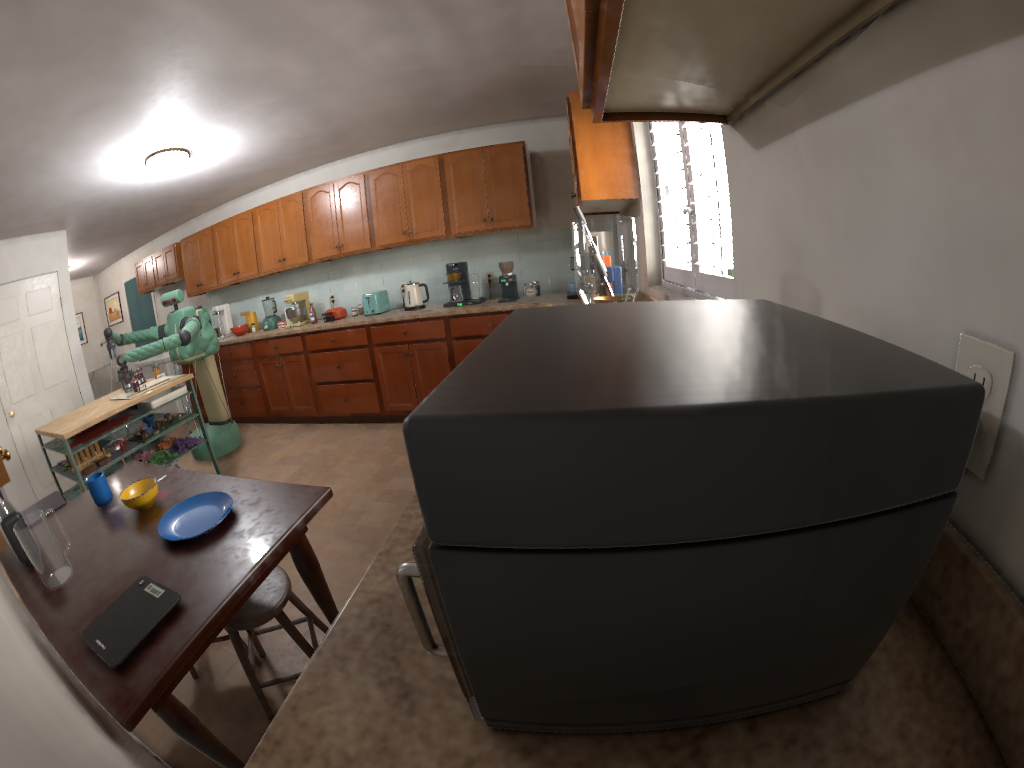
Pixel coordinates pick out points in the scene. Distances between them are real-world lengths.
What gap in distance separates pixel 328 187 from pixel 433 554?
3678 mm

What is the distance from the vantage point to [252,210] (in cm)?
316.6

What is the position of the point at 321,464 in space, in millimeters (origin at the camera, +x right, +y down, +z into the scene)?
(-1385, 585, 2698)

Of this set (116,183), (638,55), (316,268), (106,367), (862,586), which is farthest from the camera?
(106,367)

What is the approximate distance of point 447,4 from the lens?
3.877 ft

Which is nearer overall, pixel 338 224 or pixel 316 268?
pixel 338 224

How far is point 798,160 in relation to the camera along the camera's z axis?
45.6 cm

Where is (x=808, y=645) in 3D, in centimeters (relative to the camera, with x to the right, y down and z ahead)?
(18.4, 16.2, 16.8)

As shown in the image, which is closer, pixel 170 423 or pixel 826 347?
pixel 826 347

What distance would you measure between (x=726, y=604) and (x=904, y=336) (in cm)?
38.9

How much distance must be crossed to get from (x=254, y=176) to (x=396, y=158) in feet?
4.651

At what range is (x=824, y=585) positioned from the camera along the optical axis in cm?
15.2

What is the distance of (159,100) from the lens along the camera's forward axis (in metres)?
1.142

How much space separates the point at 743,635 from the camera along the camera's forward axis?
0.169m

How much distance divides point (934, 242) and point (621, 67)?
50.1cm

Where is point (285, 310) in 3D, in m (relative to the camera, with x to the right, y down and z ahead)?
(-2.222, -0.721, 3.522)

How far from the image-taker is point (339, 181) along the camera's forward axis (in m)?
2.965

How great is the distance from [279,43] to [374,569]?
209.0 cm

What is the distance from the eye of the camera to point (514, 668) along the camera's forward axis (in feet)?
0.649

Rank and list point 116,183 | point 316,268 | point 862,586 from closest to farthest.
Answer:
point 862,586 < point 116,183 < point 316,268

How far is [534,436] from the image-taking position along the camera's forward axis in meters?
0.148

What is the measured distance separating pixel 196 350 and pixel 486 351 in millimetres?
3599
